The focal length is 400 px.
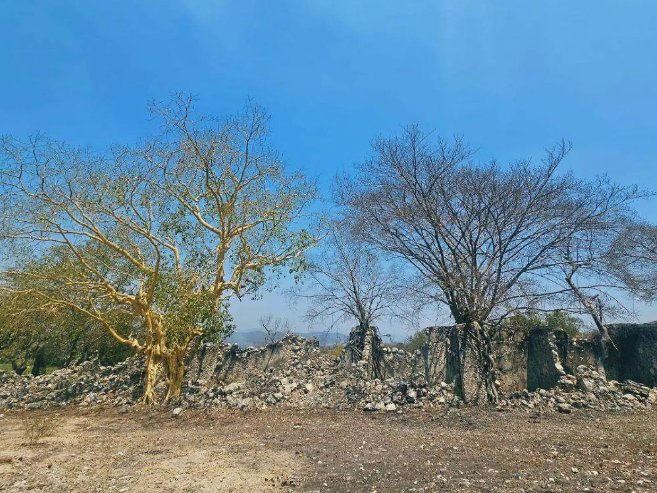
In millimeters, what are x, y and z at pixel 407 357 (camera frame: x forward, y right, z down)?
(12095, 2408, 3373)

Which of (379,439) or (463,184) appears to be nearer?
(379,439)

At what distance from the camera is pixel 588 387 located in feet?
27.5

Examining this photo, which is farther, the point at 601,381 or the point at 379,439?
the point at 601,381

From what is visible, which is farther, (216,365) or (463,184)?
(216,365)

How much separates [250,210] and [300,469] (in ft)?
23.2

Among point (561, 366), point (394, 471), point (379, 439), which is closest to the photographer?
point (394, 471)

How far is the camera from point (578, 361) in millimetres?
9817

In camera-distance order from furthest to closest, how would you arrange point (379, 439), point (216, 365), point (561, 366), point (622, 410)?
point (216, 365) → point (561, 366) → point (622, 410) → point (379, 439)

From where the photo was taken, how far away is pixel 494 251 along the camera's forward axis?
9274 mm

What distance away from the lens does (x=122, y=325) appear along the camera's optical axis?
12.9 metres

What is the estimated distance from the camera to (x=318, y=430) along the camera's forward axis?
6.89m

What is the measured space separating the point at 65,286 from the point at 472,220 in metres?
10.2

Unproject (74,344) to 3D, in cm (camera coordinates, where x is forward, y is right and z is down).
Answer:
(1771, -1097, 422)

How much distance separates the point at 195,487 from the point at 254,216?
7.31m

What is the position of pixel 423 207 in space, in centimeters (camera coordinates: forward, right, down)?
(979, 236, -97)

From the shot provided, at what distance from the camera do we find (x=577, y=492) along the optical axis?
3.66 m

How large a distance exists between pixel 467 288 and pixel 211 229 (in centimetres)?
641

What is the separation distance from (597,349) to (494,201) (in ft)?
15.6

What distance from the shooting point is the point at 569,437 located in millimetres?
5639

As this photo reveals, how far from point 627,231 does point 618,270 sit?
1318 millimetres

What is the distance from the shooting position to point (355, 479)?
428cm

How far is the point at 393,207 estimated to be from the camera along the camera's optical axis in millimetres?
10135
